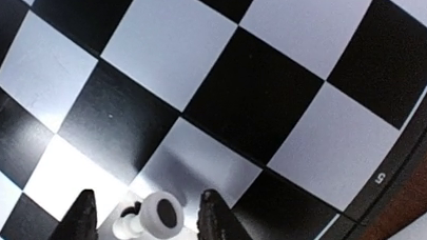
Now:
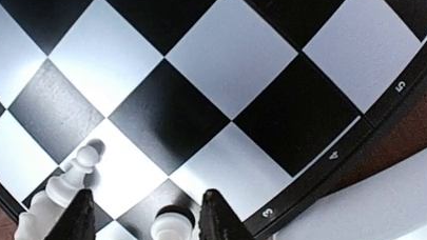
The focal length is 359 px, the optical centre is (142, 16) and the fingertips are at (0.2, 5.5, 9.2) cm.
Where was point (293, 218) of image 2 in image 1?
out of view
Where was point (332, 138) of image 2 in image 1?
[312, 238]
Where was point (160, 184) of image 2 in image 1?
out of view
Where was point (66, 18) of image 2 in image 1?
[32, 155]
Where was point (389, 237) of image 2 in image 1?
out of view
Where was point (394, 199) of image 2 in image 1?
out of view
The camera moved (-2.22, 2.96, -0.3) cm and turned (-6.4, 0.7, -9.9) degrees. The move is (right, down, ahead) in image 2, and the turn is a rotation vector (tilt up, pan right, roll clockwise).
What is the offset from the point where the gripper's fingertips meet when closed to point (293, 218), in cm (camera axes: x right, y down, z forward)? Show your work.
In image 1: out of view, so can't triangulate
Estimated depth ~ 10.9 cm
Right of the camera ~ 5.6 cm
Down from the camera ~ 7.4 cm
From the fingertips = (right, down, depth) - fingertips = (5.6, 7.4, 10.9) - (0.2, 5.5, 9.2) = (5.4, 1.9, 1.7) cm
Would closing now pinch that exact spot? no
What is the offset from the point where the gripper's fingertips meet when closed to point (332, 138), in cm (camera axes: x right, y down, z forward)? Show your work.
In image 1: (312, 238)
Lens distortion: significant, but it mostly cancels in the depth
With the camera's turn undone = (312, 238) rotated by (6.4, -0.7, 9.9) degrees = (262, 208)
Parallax in x = 262 - 332 = -70 px
Pixels from centre = 262 - 142 = 120 px
Depth = (focal length * move right - pixels from centre * move ahead) / parallax = (359 * (-2.22) - 120 * (-0.3)) / (-70) = (-796.98 - (-36)) / (-70) = -760.98 / (-70) = 10.9 cm
Right of the camera ~ 6.7 cm
Down from the camera ~ 4.3 cm
From the fingertips = (right, down, depth) - fingertips = (6.7, 4.3, 10.9) - (0.2, 5.5, 9.2) = (6.5, -1.2, 1.7) cm
Would closing now pinch that exact spot? no
